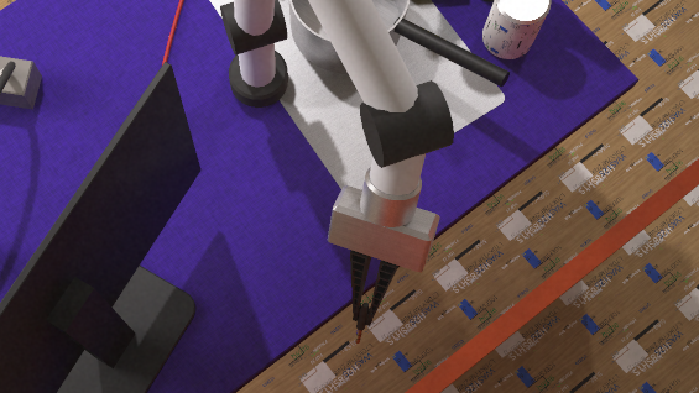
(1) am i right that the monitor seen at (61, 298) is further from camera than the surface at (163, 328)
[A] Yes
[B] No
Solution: B
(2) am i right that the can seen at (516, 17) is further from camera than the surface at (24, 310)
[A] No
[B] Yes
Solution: B
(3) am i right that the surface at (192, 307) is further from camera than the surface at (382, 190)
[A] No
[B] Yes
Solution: B
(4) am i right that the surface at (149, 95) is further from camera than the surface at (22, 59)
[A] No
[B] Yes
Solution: A
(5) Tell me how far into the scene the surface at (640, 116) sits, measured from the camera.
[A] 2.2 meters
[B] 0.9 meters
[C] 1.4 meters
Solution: A
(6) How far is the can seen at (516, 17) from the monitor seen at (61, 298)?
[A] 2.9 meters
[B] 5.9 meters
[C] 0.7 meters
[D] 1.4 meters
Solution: C
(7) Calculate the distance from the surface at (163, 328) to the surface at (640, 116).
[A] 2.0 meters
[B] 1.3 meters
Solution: B
